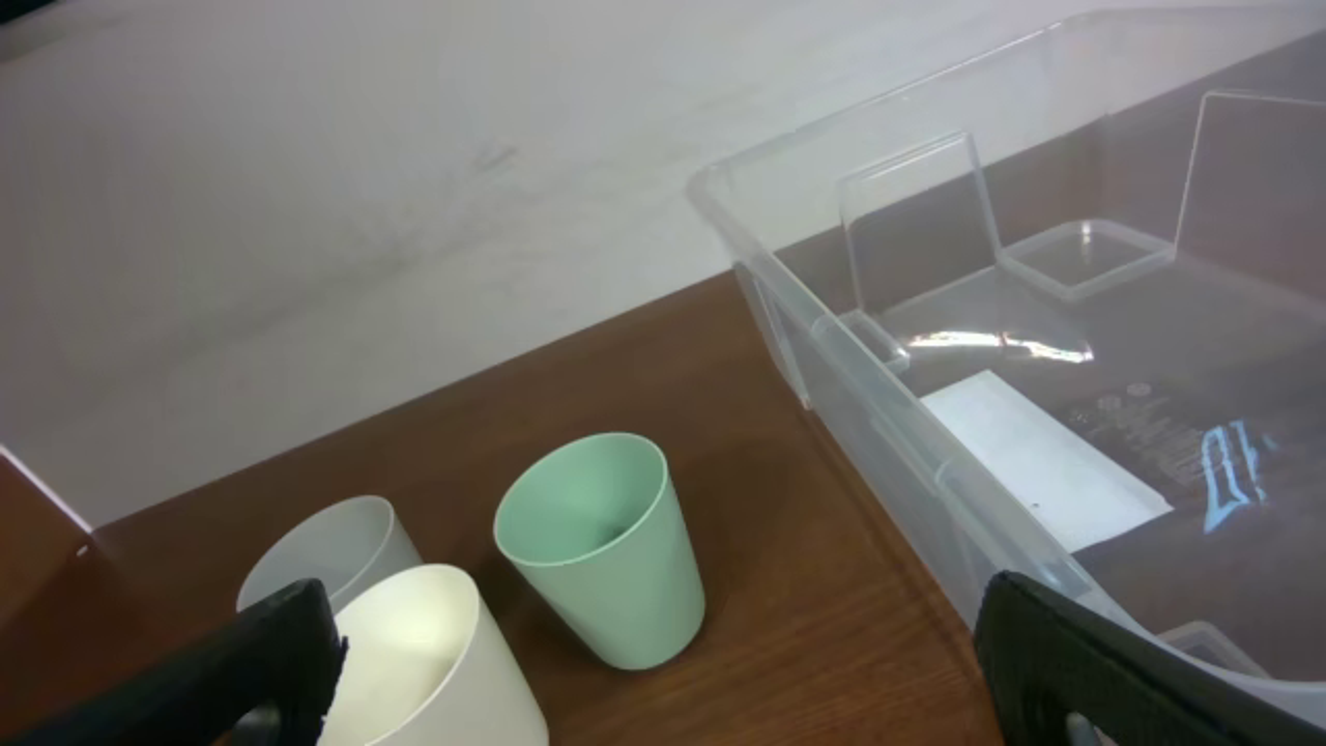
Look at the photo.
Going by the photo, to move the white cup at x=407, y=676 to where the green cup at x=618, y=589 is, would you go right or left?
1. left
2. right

2. right

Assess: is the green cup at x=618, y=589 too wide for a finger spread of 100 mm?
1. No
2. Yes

1. No

